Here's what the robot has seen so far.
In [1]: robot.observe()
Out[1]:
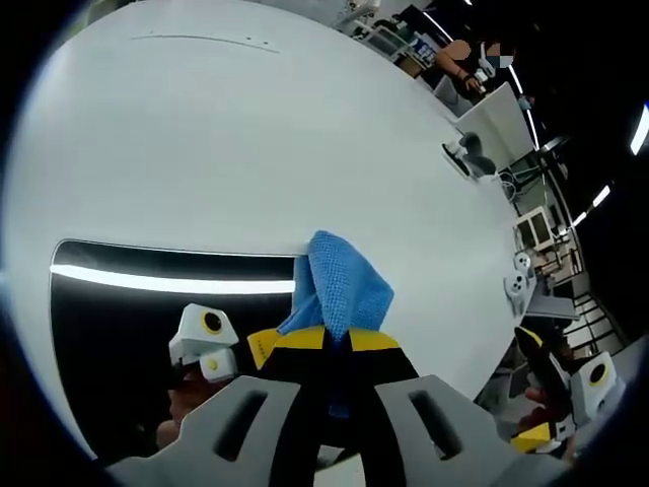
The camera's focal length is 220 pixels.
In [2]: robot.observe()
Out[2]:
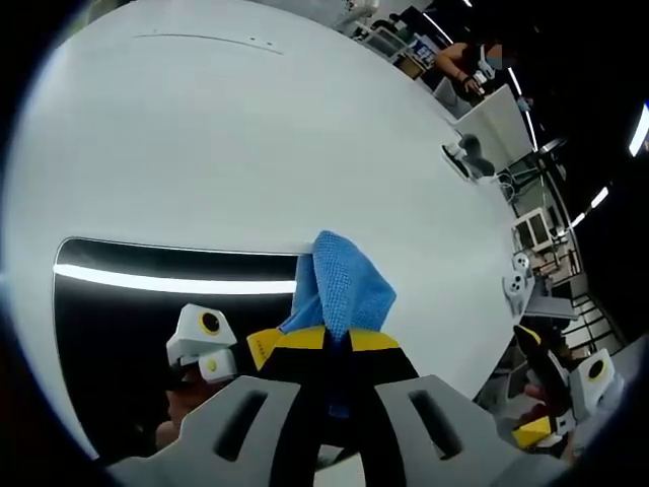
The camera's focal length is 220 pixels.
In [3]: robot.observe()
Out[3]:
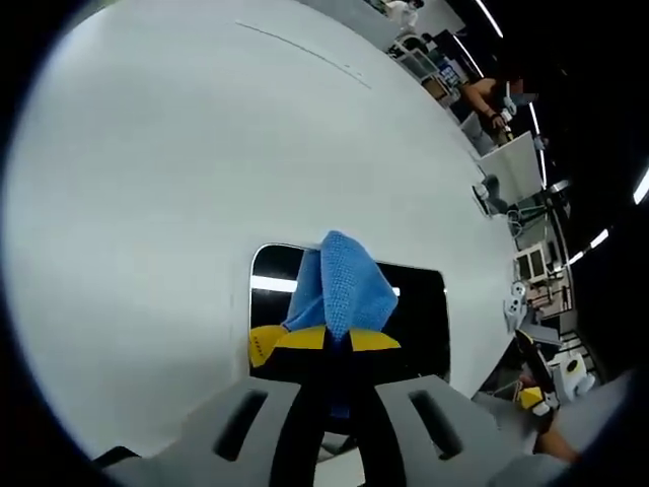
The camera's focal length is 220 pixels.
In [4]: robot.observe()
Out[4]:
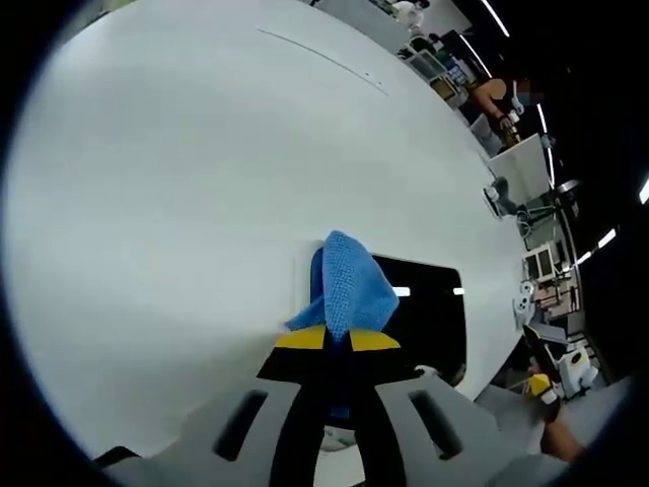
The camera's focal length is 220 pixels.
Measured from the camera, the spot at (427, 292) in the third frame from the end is 8.4 inches away.
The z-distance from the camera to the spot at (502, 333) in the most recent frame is 14.0 inches.
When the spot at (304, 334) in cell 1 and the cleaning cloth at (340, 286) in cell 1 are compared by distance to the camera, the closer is the spot at (304, 334) in cell 1.
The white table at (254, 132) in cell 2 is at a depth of 6.7 inches.
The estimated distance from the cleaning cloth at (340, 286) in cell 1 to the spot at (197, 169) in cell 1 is 5.2 inches.
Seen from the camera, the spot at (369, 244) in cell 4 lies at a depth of 7.5 inches.
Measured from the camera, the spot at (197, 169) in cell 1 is 5.1 inches away.
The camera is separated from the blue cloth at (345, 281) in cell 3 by 5.2 inches.
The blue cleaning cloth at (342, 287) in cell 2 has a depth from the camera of 5.0 inches.
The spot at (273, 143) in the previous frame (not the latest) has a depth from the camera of 6.5 inches.
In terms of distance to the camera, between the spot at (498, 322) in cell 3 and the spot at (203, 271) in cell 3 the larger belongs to the spot at (498, 322) in cell 3.
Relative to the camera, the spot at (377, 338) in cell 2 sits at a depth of 3.8 inches.
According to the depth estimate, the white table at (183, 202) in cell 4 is 4.4 inches from the camera.
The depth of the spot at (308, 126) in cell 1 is 8.3 inches.
